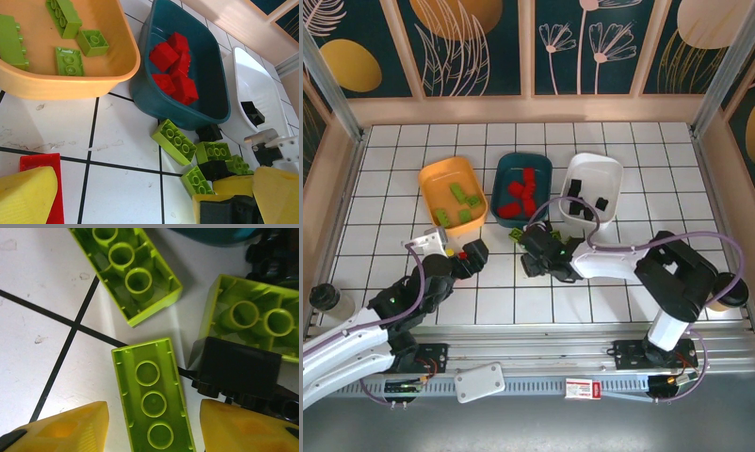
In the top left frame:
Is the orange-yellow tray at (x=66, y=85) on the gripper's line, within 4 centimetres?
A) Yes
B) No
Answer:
B
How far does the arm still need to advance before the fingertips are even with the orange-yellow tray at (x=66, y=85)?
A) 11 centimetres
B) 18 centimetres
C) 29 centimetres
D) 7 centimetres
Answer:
A
